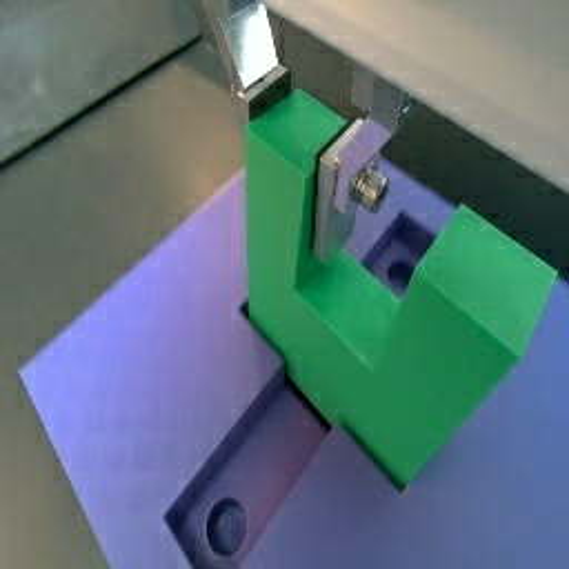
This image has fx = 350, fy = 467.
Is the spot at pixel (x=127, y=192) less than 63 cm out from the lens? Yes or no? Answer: Yes.
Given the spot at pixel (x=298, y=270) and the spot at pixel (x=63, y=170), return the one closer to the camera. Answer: The spot at pixel (x=298, y=270).
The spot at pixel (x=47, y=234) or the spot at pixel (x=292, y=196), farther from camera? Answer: The spot at pixel (x=47, y=234).
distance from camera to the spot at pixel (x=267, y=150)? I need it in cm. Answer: Approx. 12.2 cm.
